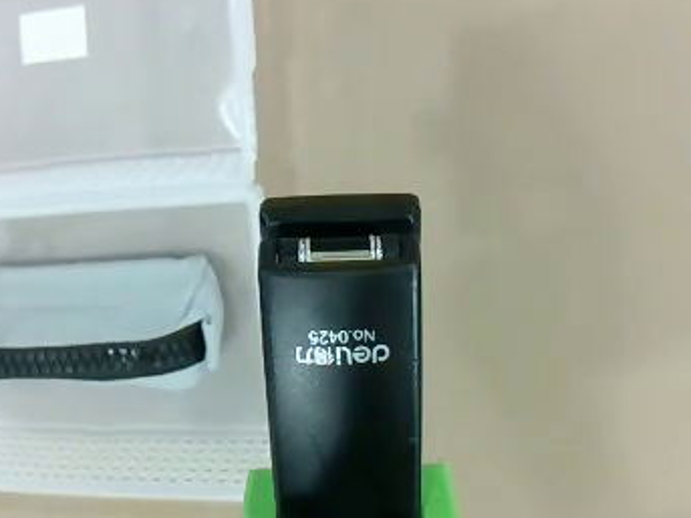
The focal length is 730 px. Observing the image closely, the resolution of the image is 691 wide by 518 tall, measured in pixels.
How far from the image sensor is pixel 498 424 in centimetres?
53.0

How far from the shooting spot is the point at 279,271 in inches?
4.56

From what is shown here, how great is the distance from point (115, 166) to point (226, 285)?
0.113 meters

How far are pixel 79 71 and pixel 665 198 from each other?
41.0 cm

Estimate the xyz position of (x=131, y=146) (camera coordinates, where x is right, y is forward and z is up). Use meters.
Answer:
(-0.145, 0.481, 0.078)

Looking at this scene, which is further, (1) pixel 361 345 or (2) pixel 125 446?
(2) pixel 125 446

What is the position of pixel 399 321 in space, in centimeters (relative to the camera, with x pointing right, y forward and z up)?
(0.9, 11.6, -1.0)

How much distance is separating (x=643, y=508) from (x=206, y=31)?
19.53 inches

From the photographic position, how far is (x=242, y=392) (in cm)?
53.2

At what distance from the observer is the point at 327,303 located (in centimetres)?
11.6

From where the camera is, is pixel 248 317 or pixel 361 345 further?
pixel 248 317

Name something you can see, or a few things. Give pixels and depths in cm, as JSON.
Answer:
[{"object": "black stapler", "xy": [341, 396], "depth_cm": 11.8}]

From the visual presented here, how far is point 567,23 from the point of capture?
0.443 meters

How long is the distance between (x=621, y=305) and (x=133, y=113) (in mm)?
364

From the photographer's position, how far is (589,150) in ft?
1.531

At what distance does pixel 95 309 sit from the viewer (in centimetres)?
49.0

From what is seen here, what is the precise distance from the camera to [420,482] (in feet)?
0.400

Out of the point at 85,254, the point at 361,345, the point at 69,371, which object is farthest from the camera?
the point at 85,254
